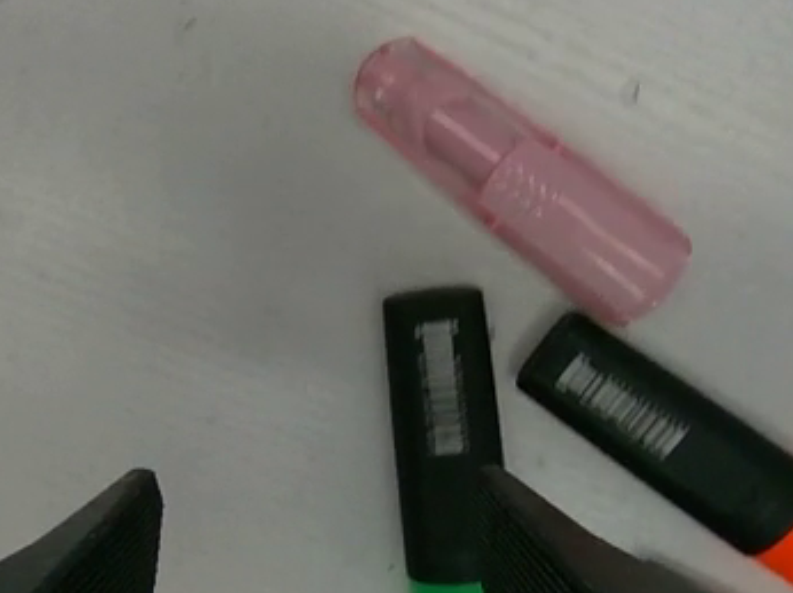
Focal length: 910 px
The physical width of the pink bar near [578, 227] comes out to 2.4 centimeters.
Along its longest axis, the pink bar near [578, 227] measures 8.5 centimeters.
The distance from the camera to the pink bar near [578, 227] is 20.0 centimeters.
